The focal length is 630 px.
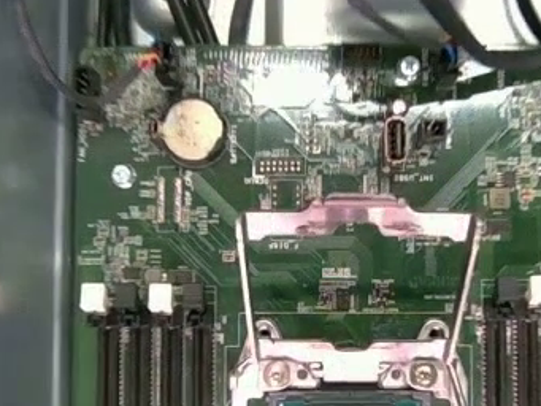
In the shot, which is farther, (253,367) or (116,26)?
(116,26)

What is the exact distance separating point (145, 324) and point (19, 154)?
63mm

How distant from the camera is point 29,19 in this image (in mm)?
181

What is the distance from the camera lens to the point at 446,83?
8.22 inches

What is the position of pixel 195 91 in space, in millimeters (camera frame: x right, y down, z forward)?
(-24, -37, 217)

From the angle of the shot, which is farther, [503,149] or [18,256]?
[503,149]

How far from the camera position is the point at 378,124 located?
8.24 inches

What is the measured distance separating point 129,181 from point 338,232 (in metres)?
0.071

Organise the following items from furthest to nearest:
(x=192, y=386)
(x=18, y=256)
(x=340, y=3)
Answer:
(x=340, y=3) > (x=192, y=386) > (x=18, y=256)

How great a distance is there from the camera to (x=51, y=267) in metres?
0.202

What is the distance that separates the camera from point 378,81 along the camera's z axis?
21.2 centimetres

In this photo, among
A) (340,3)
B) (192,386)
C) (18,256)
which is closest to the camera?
(18,256)

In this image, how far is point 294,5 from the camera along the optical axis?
0.764ft

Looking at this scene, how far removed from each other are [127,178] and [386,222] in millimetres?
86

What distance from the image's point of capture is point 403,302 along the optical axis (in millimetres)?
201

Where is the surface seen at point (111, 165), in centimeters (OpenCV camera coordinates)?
(-5.2, -1.2, 21.5)

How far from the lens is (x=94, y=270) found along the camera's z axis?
21.1cm

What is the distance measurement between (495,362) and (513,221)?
0.046 m

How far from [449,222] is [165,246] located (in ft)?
0.305

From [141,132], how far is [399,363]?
0.373 feet

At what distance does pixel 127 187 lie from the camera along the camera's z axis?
0.702 feet

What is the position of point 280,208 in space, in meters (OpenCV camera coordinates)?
(0.003, 0.002, 0.208)

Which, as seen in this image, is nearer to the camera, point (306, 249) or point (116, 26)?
point (306, 249)
